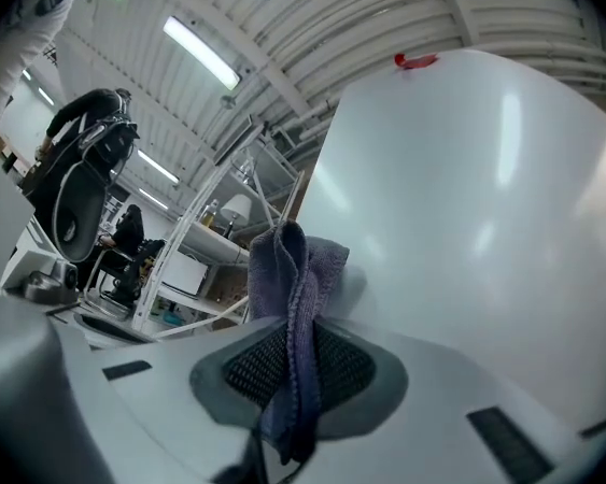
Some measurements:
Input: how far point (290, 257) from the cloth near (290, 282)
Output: around 1.7 cm
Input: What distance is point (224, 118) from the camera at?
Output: around 199.2 cm
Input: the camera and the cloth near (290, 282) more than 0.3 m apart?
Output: no
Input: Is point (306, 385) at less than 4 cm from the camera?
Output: no
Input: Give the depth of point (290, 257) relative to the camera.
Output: around 11.0 cm
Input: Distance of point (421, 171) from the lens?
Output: around 12.6 cm
